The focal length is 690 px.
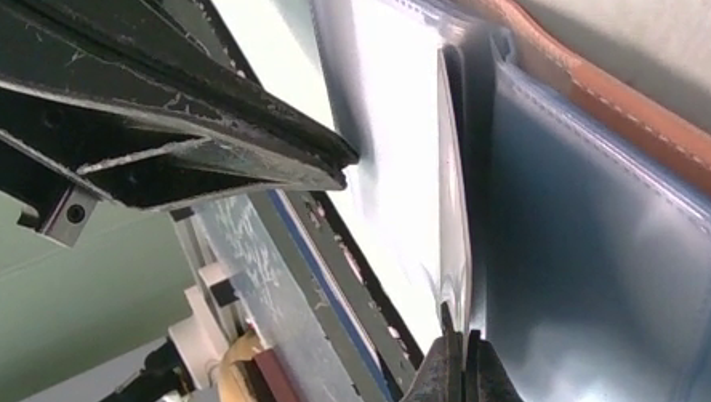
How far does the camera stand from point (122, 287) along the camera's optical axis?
201.9 centimetres

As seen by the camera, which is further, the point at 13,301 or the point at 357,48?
the point at 13,301

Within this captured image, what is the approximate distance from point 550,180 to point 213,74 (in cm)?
10.2

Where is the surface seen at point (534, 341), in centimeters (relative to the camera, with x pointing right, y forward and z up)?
(3.7, 13.7, -2.9)

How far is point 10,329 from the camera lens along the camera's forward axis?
1962 millimetres

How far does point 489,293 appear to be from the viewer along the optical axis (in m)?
0.148

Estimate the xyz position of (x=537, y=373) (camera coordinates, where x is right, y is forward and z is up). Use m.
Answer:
(0.039, 0.140, -0.037)

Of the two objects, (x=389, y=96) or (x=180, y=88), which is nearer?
(x=389, y=96)

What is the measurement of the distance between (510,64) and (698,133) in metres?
0.040

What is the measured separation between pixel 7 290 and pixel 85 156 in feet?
6.043

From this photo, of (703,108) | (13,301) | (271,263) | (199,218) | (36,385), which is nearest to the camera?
(703,108)

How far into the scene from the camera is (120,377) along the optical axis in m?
2.047

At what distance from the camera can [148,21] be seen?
187 mm

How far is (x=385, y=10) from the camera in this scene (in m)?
0.144

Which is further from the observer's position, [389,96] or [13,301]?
[13,301]

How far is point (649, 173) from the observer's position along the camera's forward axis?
0.094m

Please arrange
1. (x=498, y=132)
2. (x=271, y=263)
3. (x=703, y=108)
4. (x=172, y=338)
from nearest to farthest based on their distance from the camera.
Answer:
(x=703, y=108)
(x=498, y=132)
(x=271, y=263)
(x=172, y=338)

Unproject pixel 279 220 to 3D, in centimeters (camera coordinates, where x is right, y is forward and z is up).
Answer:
(-3.9, 38.5, -1.1)

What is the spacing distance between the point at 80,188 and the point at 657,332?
0.185m

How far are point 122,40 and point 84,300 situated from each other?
6.408ft

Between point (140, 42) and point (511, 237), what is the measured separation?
10.7 cm

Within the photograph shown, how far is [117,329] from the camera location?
83.40 inches

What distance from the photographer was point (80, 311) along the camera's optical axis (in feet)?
6.603
